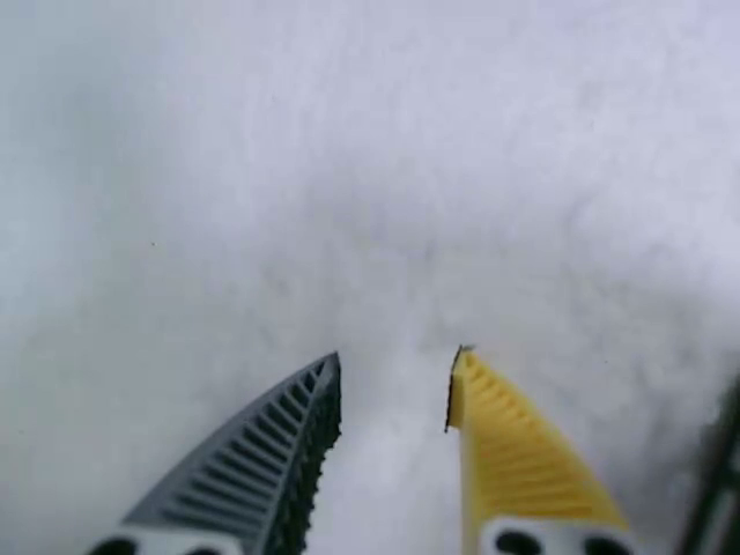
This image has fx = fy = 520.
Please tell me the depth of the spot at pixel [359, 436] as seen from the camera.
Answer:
about 16.2 cm
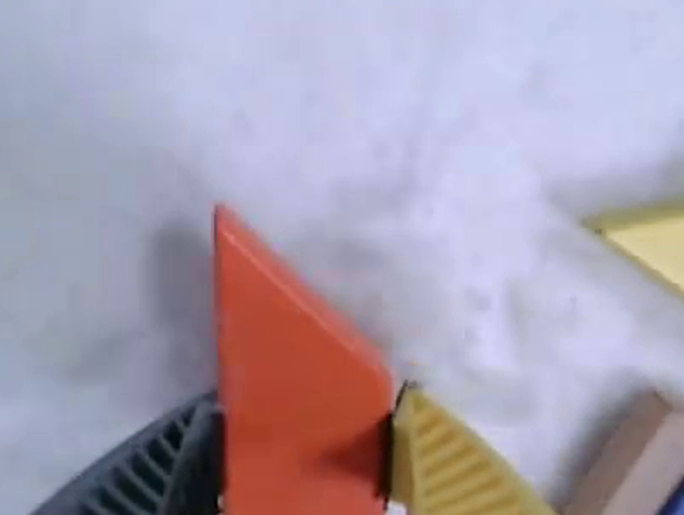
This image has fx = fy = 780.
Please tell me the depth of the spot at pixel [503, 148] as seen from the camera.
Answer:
about 11.4 cm
